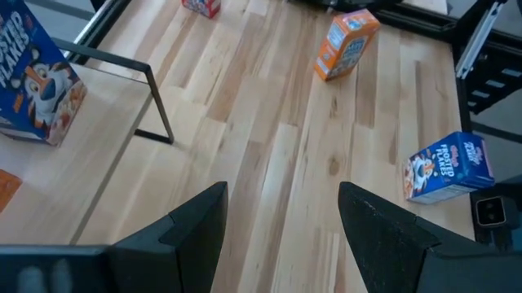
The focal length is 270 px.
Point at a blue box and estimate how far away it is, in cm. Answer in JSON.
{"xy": [449, 169], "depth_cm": 36.5}
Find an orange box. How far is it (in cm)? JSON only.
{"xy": [356, 25], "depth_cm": 42.8}
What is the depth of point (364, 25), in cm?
43.3
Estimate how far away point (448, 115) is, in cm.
54.0
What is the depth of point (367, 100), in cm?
52.6
